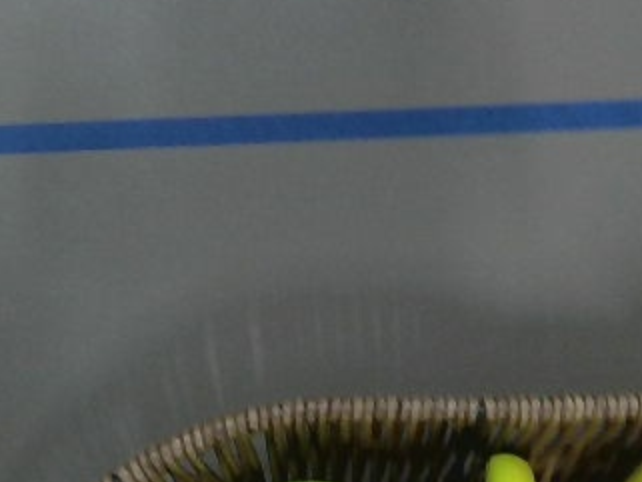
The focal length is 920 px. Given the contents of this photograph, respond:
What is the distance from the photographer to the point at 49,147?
30.2 centimetres

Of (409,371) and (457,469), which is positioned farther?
(409,371)

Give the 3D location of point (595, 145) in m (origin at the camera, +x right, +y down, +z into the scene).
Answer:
(0.092, -0.033, 0.325)

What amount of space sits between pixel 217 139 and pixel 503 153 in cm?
9.7

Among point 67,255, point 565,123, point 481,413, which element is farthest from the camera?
point 565,123

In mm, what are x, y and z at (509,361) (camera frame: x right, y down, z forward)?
(61, 39, 319)

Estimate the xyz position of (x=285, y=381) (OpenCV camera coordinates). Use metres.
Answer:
(-0.012, 0.046, 0.310)

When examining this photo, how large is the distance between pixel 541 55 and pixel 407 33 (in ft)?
0.152

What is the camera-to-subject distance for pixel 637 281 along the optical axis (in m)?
0.325

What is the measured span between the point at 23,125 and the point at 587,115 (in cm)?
19.2

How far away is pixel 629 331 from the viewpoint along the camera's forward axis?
32.4 cm

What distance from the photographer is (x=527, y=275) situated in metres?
0.321

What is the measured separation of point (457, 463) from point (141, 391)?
0.102m

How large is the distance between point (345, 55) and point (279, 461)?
0.135m

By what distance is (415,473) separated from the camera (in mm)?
290

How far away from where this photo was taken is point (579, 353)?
0.322 metres

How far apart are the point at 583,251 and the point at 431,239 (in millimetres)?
51

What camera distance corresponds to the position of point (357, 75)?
0.316 metres

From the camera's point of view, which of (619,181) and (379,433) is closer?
(379,433)

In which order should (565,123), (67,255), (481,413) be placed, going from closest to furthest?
(481,413) < (67,255) < (565,123)

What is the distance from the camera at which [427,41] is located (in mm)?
319

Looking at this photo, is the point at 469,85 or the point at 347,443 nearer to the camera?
the point at 347,443

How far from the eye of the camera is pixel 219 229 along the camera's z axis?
30.9cm
